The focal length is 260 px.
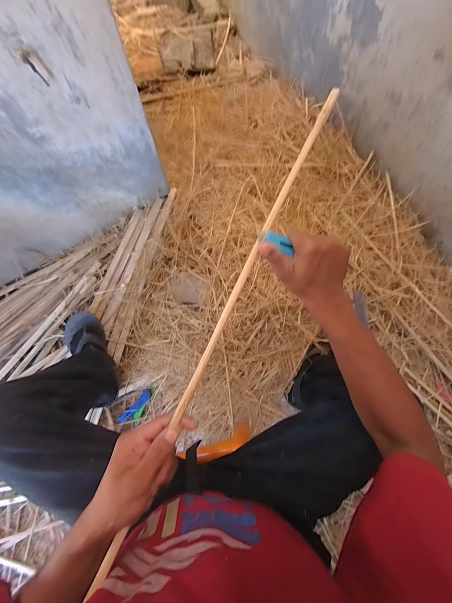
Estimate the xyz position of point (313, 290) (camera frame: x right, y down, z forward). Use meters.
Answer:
(0.115, -0.014, 0.344)

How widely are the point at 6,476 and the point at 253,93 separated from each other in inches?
57.83

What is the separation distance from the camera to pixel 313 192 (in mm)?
923

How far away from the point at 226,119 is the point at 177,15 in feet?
2.426

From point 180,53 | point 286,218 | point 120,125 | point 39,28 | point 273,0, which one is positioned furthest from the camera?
point 180,53

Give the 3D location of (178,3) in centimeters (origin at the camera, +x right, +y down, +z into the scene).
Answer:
(-23.4, -146.7, 135.9)

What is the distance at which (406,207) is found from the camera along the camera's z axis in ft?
2.992

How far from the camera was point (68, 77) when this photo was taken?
0.569m

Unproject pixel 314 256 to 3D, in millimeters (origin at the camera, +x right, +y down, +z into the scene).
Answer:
(110, -55, 328)

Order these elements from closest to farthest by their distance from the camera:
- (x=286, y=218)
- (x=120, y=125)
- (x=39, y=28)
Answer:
1. (x=39, y=28)
2. (x=120, y=125)
3. (x=286, y=218)

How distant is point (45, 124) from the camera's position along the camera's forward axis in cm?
61.5

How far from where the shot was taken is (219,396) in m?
0.802

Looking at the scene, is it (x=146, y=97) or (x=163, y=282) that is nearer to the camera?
(x=163, y=282)

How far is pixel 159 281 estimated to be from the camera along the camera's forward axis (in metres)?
0.899

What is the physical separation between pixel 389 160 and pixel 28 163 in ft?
3.632

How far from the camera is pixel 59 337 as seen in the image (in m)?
0.875

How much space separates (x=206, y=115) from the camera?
3.747ft

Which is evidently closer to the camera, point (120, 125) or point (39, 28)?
point (39, 28)

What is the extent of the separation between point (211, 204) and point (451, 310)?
35.44 inches

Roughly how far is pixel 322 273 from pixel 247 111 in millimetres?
1099

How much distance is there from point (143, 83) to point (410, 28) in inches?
39.39

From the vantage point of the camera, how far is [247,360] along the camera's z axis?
0.806 m

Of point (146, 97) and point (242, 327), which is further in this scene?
point (146, 97)
